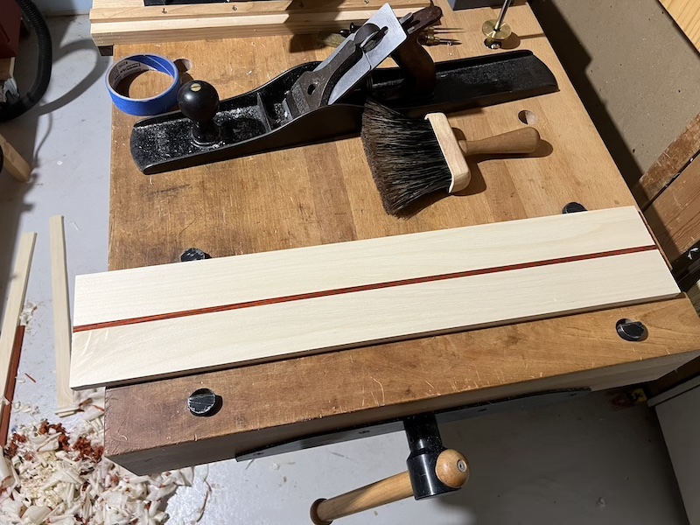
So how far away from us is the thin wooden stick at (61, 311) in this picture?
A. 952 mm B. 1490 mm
B. 1490 mm
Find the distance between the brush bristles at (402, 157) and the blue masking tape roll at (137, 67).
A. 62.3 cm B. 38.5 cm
B. 38.5 cm
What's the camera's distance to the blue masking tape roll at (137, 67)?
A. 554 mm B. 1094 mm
B. 1094 mm
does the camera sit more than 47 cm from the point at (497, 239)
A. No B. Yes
B. Yes
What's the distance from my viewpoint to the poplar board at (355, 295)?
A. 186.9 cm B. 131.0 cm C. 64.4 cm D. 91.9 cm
D. 91.9 cm
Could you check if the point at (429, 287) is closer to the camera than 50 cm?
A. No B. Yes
A. No
